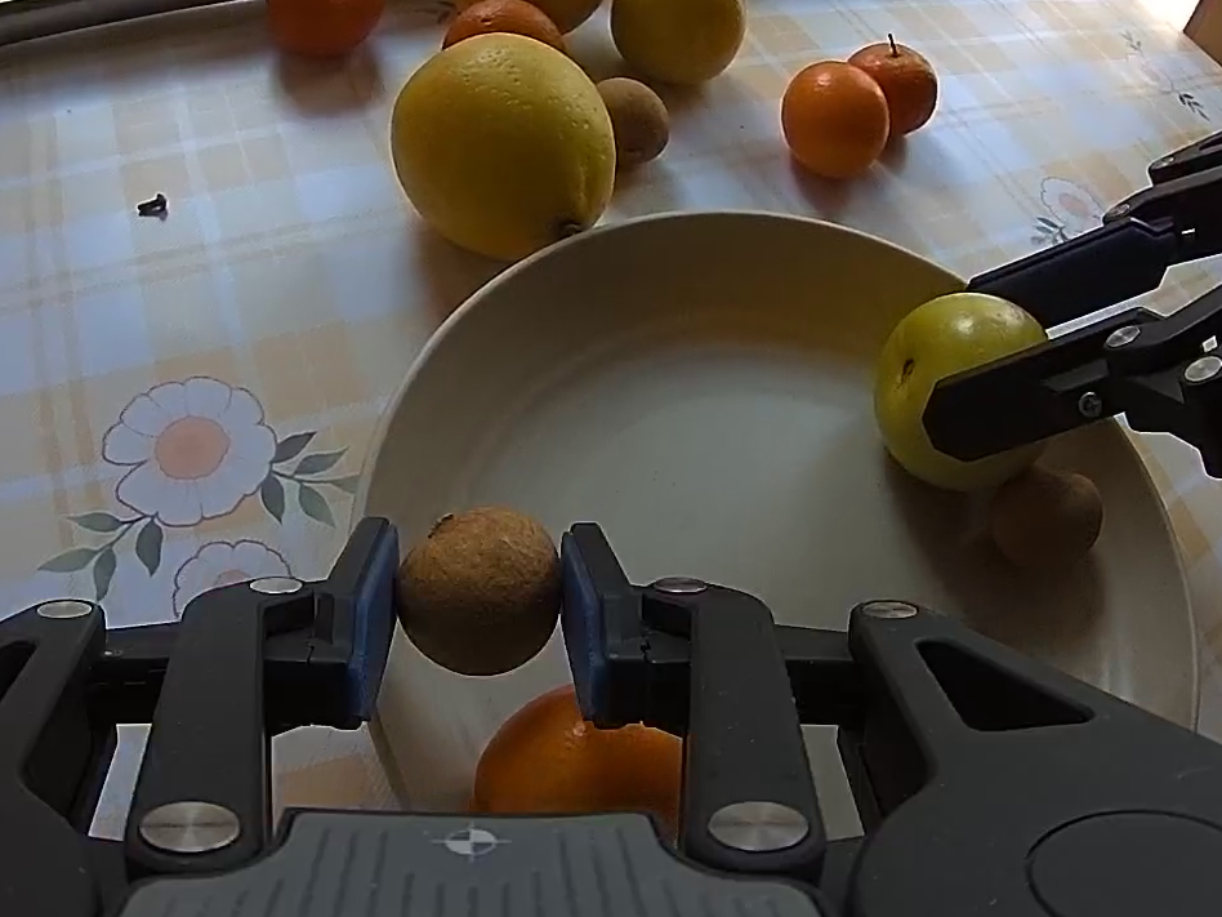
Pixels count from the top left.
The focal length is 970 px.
distance from the small brown fruit located at (x=480, y=586) to the green-yellow fruit located at (x=502, y=132) is roughly 12.3 cm
The range from the camera to the green-yellow fruit located at (x=502, y=132) is 22.5 cm.
The breadth of the green-yellow fruit located at (x=502, y=132) is about 5.4 cm.
